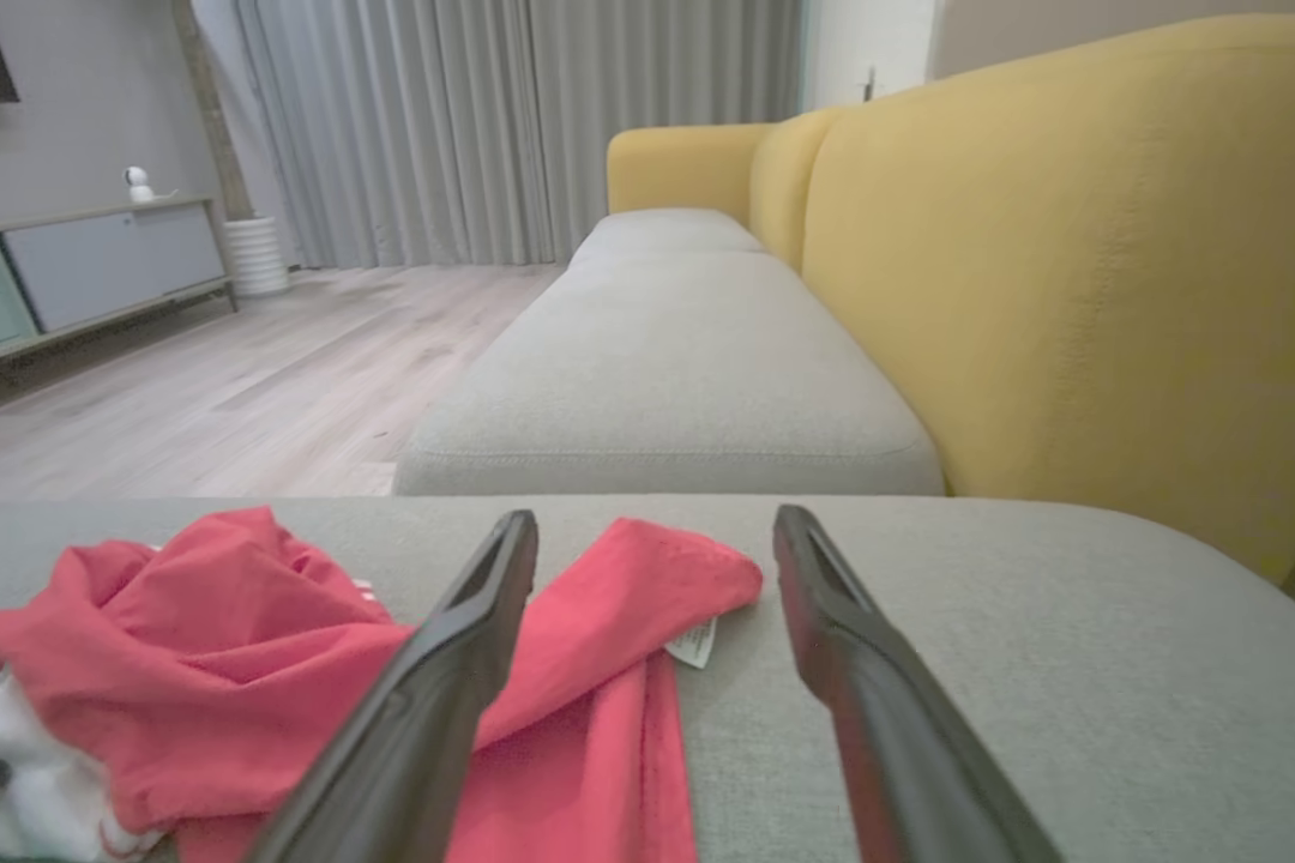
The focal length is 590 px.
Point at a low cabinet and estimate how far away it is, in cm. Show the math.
Location: (60, 264)
Edges: (19, 223), (56, 341)
Apparent size = √((56 − 19)² + (341 − 223)²) = 124 px
True size ≈ 36.0 cm
Depth = focal length × true size ÷ apparent size = 590 × 36.0 ÷ 124 = 171.3 cm
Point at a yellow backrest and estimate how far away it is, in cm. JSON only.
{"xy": [1080, 264], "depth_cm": 44.2}
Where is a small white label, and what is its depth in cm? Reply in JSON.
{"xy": [694, 640], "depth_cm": 26.8}
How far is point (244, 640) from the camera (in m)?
0.217
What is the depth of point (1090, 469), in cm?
48.8
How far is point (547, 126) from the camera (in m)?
3.189
